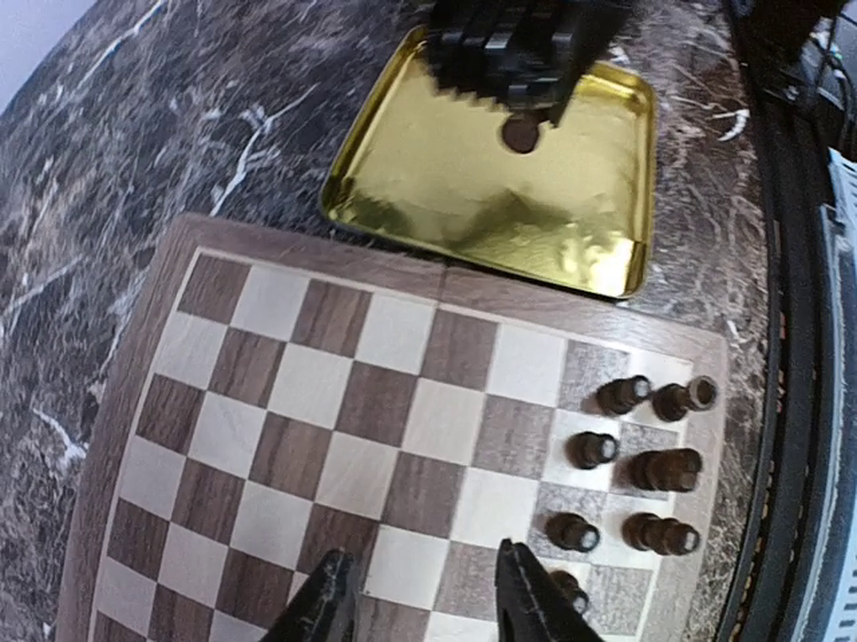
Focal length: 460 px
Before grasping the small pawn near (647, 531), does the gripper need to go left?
No.
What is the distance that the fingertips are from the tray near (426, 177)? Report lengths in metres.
0.205
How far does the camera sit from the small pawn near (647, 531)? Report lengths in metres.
0.149
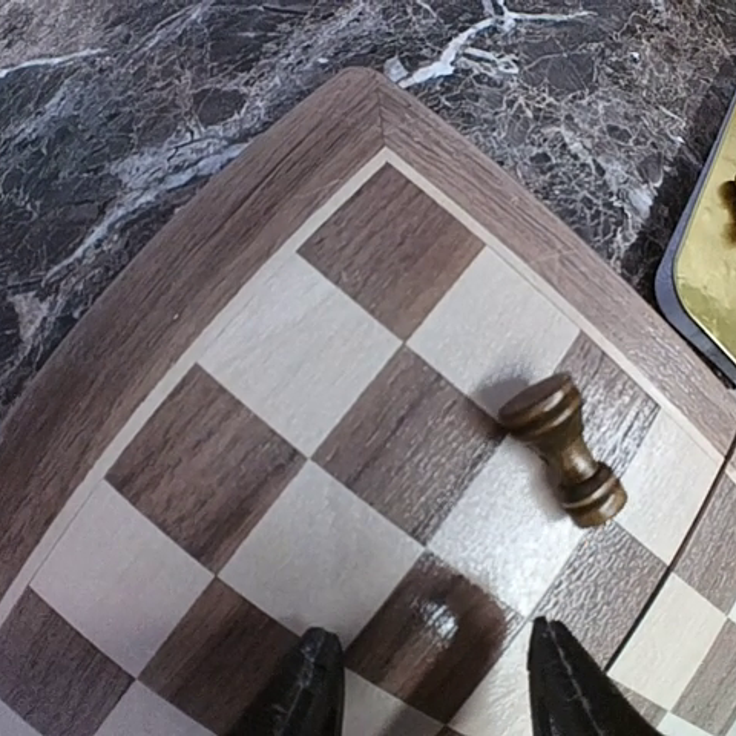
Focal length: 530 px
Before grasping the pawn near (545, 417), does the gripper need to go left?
No.
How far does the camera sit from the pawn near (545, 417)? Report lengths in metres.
0.103
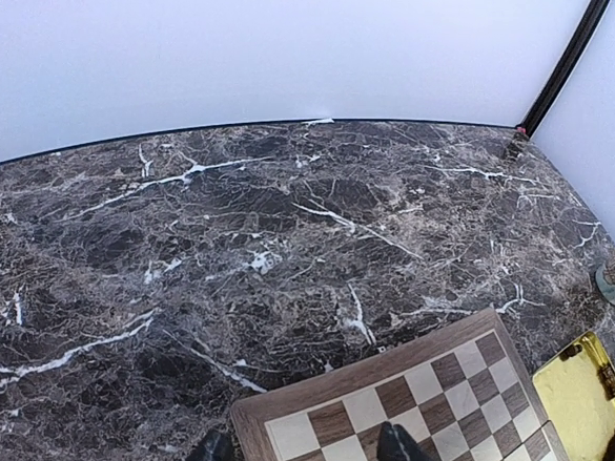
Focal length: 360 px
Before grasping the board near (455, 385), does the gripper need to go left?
No.
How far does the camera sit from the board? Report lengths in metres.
0.293
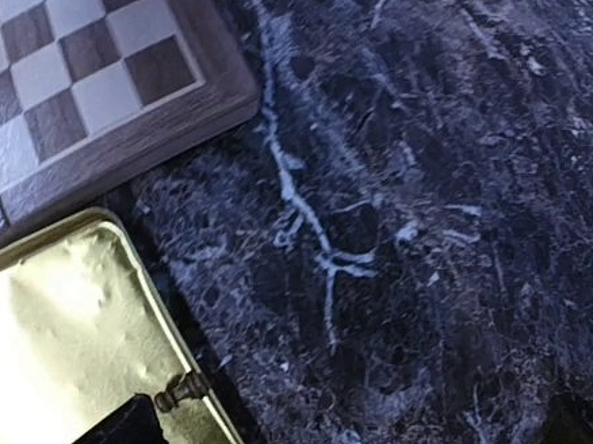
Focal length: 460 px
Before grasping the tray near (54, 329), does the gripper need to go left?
Yes.
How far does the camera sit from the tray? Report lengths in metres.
0.196
